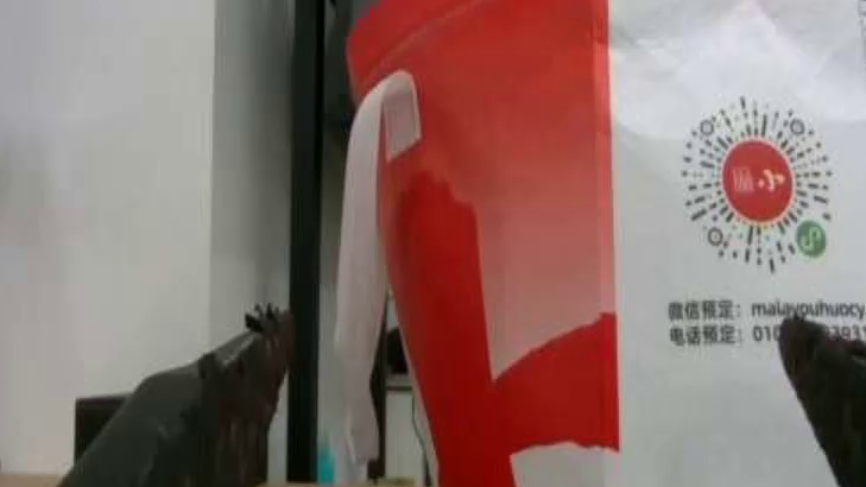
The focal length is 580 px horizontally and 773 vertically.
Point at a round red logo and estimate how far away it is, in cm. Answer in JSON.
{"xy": [754, 172], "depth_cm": 18.9}
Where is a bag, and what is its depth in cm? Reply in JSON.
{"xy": [636, 103], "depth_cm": 19.4}
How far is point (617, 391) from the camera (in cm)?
18.3
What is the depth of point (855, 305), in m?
0.18
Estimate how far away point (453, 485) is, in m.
0.23
